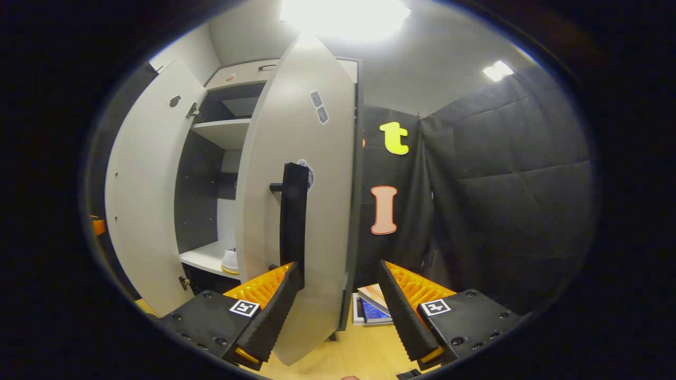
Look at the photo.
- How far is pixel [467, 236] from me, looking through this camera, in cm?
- 61.5 cm
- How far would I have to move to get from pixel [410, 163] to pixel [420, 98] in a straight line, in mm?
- 718 mm
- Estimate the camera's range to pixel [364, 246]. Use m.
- 0.943 m
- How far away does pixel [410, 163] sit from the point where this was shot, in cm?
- 103.4 cm
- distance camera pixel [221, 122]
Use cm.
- 35.0 cm
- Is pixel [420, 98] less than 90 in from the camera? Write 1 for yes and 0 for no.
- 1
